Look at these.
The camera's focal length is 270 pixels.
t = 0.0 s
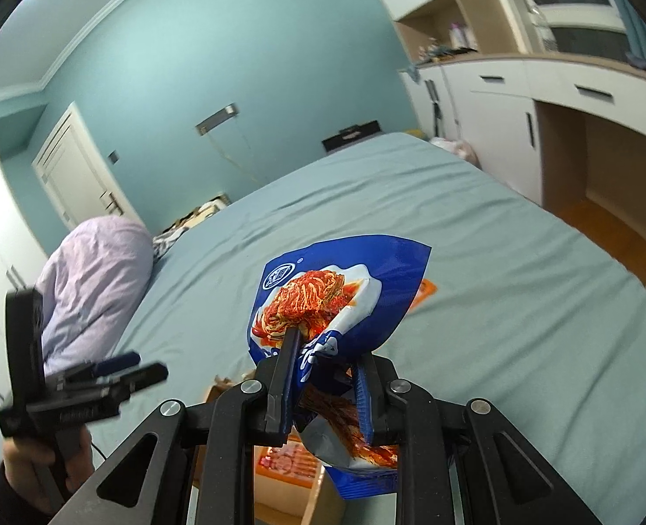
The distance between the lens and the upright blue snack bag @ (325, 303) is 98 millimetres.
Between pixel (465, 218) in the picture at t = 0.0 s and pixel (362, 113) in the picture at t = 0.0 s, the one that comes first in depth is pixel (465, 218) in the picture at t = 0.0 s.
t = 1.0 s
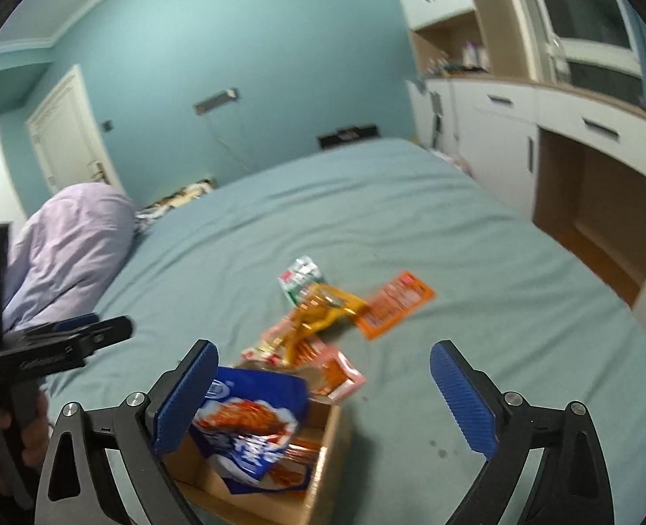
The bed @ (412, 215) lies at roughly 466 millimetres from the camera.
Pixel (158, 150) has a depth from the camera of 1643 millimetres.
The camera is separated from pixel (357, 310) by 328 millimetres.
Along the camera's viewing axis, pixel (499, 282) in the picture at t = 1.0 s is 291 millimetres out.
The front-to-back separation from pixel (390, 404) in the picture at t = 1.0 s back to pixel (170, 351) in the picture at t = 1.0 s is 129 millimetres.
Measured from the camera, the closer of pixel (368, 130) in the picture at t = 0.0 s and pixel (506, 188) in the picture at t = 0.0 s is pixel (506, 188) in the picture at t = 0.0 s.
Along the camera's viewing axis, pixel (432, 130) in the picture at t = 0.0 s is 1550 millimetres out.
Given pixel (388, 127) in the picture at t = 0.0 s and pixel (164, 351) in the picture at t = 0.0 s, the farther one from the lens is pixel (388, 127) in the picture at t = 0.0 s.
